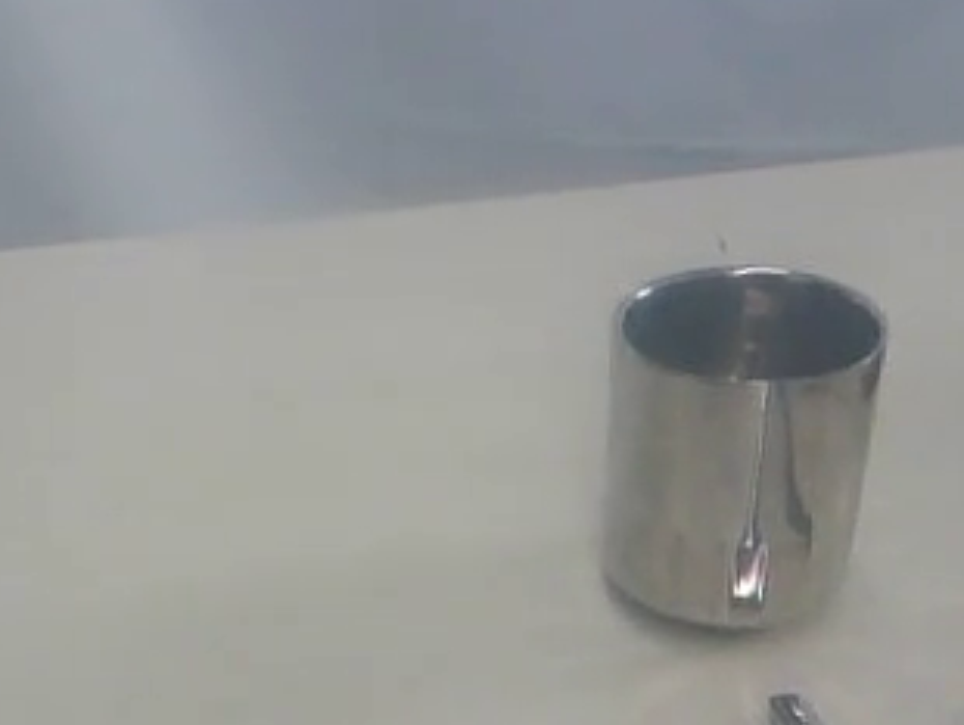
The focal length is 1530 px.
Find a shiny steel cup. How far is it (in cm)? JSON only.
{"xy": [716, 415], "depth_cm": 37.8}
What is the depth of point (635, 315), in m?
0.420
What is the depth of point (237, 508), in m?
0.494
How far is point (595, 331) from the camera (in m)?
0.586
